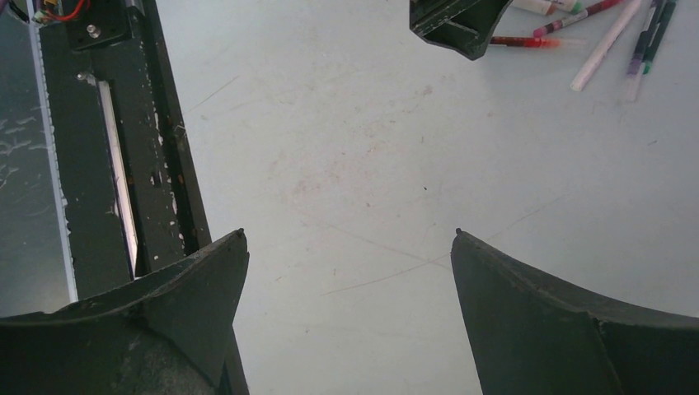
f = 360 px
The estimated depth of the spot at (x=180, y=360) from the camera is 89 millimetres.
Measured point to point, the spot at (x=49, y=88) and the spot at (x=403, y=298) are 462 millimetres apart.
The distance between the lens and the spot at (x=403, y=298) is 349 millimetres.
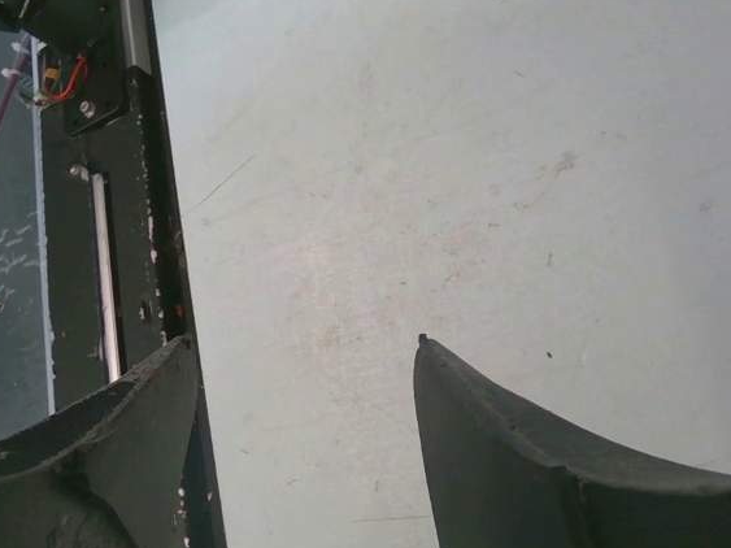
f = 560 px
The estimated depth of the spot at (x=130, y=498) from the camera is 87 millimetres.
Measured point to point, the spot at (x=130, y=498) and the spot at (x=344, y=217) are 296 millimetres apart.
The distance between the lens and the spot at (x=443, y=229) is 347 millimetres.
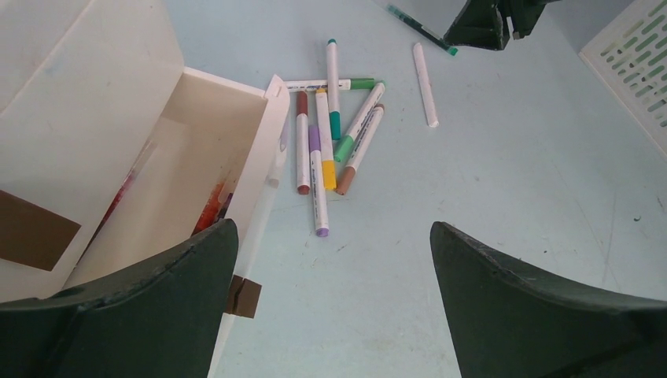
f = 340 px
The estimated depth of the spot at (x=20, y=64) from the camera is 104 millimetres.
Measured point to point, the spot at (x=20, y=64) and the spot at (x=439, y=216) are 341 millimetres apart.
The distance between the lens and the spot at (x=545, y=250) is 368 millimetres.
